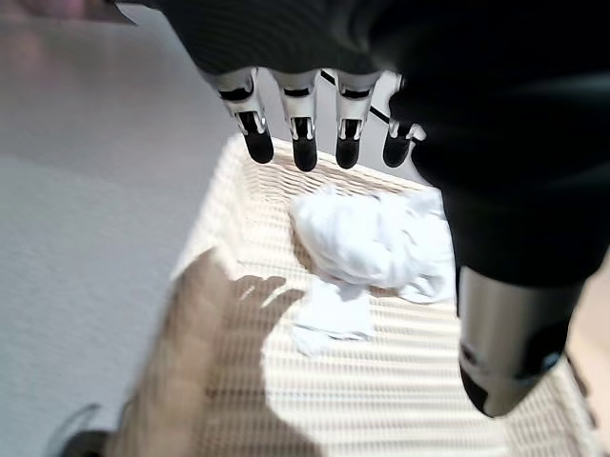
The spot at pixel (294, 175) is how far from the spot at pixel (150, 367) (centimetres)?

Best guess: 21 centimetres.

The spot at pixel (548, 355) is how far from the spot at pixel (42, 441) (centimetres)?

Best guess: 23 centimetres.

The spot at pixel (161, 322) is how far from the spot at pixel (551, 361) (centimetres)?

Best guess: 13 centimetres.

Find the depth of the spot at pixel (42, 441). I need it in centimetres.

I'd estimate 16 centimetres.

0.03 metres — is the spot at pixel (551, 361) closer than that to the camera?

No.

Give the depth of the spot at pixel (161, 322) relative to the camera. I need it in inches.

The depth is 5 inches.

